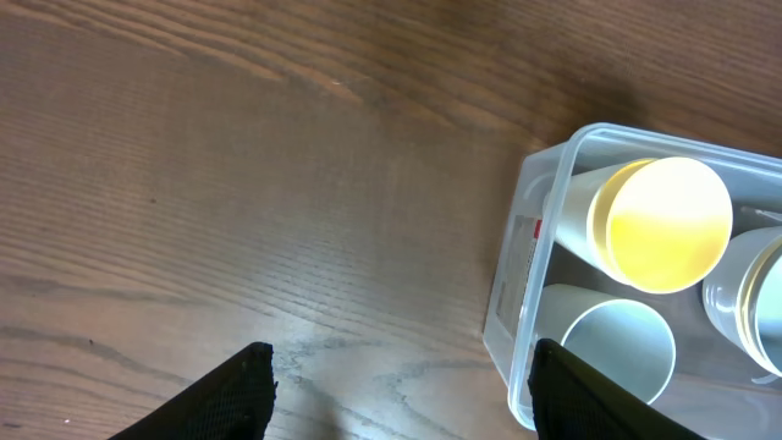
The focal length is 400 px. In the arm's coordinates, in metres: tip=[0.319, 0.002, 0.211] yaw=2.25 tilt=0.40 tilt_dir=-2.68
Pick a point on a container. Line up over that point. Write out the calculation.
Container: pixel (721, 397)
Spot straight below the gripper: (367, 243)
Offset right in the picture ≈ 0.319 m
Offset up in the picture ≈ -0.139 m
Picture right, in the arm's axes = (cos(yaw), sin(yaw)) = (cos(2.25), sin(2.25)) = (-0.628, 0.778)
Picture up, in the arm's axes = (-sin(yaw), cos(yaw)) = (-0.778, -0.628)
Move = offset right × picture right + offset up × picture up = 0.319 × (-0.628, 0.778) + (-0.139) × (-0.778, -0.628) = (-0.092, 0.335) m
Goal = tip + move = (0.319, 0.002) + (-0.092, 0.335) = (0.227, 0.337) m
Length of the move = √((-0.092)² + 0.335²) = 0.347 m
Lined up before moving (within 0.02 m)? 0.347 ≥ 0.02, so no
